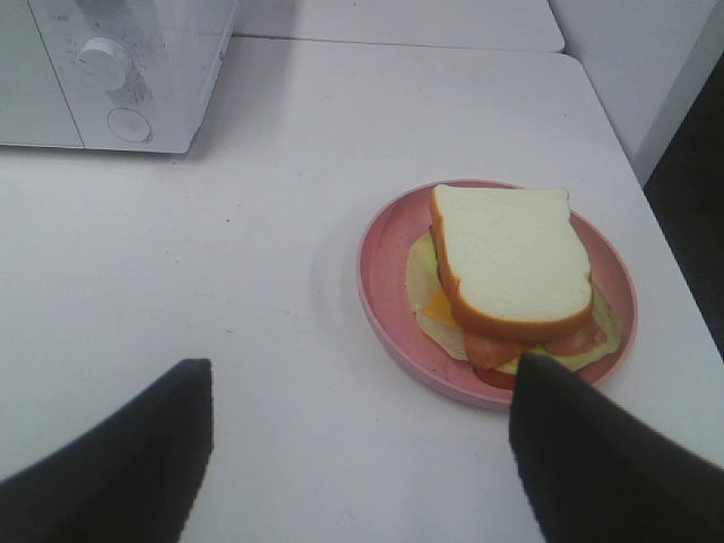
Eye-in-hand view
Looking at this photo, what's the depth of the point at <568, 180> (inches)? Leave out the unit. 21.4
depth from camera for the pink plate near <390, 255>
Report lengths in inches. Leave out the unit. 17.8
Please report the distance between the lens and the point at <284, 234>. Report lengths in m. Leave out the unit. 0.481
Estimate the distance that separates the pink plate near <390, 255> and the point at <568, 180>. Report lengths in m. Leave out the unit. 0.208
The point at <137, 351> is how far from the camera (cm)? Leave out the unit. 40.3
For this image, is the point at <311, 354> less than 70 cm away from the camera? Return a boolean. True
